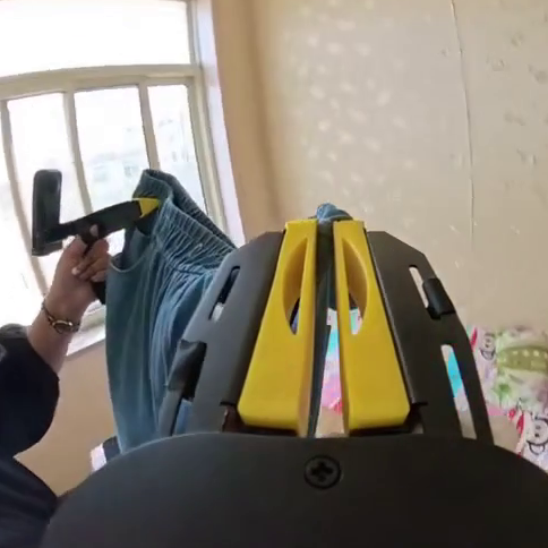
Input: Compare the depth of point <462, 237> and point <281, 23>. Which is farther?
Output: Point <281, 23>.
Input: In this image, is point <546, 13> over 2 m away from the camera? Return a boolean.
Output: False
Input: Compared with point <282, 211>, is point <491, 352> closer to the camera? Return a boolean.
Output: True
